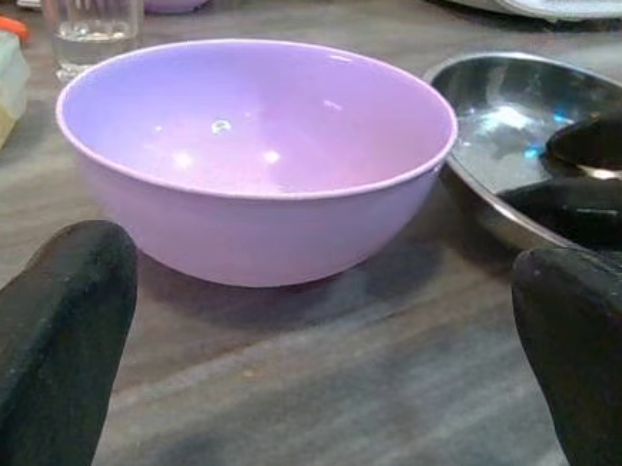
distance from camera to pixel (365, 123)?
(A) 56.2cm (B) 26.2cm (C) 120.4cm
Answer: B
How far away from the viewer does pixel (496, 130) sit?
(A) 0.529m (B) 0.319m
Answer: B
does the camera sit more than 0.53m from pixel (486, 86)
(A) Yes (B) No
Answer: B
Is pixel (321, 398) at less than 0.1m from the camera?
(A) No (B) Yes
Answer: A
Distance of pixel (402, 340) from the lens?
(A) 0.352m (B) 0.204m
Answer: B
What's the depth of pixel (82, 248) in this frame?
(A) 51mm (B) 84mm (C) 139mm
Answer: B
